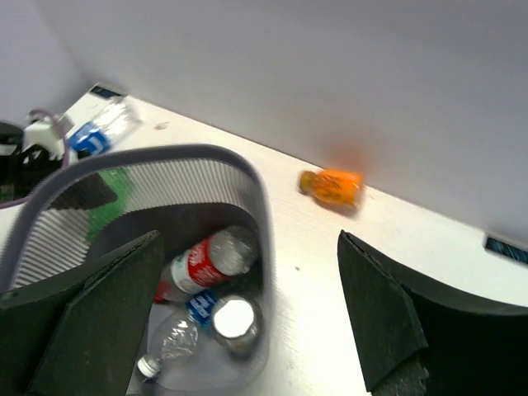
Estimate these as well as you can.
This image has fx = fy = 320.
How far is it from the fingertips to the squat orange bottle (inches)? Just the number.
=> 17.7
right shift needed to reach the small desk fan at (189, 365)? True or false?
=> no small desk fan in this image
